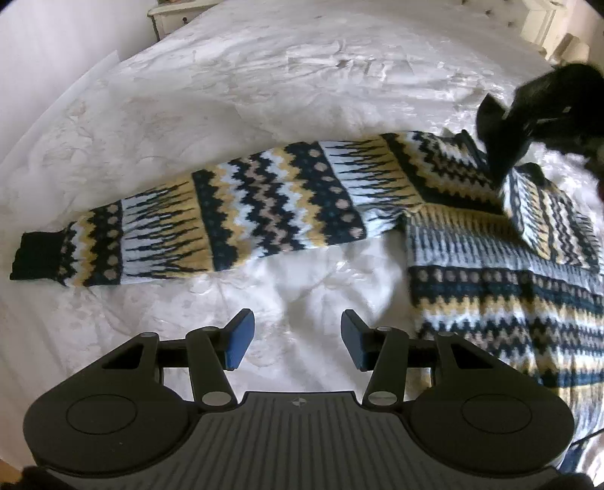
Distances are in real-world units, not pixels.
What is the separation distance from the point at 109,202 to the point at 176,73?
28.0cm

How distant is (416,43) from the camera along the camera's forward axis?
55.3cm

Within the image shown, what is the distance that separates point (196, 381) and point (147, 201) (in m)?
0.24

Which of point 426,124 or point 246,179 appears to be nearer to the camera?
point 246,179

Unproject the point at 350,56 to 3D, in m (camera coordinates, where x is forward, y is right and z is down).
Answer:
(0.448, 0.101, -0.387)

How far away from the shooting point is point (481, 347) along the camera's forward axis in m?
0.21

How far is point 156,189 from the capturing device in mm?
255

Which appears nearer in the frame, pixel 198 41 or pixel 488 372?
pixel 488 372

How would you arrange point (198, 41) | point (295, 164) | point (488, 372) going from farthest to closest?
point (198, 41)
point (295, 164)
point (488, 372)

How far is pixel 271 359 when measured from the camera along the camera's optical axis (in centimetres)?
20.4

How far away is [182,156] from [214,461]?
12.09 inches

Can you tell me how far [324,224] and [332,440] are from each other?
0.22m

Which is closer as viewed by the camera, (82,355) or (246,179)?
(82,355)

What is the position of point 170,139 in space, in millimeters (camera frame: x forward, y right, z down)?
(293, -156, -136)

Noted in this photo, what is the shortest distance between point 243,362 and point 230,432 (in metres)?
0.16

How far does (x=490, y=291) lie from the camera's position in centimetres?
23.5

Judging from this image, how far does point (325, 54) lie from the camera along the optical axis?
0.44m

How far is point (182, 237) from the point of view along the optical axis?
0.24m

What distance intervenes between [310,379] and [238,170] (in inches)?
8.18

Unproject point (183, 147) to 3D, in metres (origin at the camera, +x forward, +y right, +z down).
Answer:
(0.289, -0.135, -0.121)

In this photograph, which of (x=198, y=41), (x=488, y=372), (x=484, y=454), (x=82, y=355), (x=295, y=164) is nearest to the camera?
(x=484, y=454)

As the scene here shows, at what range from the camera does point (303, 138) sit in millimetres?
310

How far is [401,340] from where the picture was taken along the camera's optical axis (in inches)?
3.46
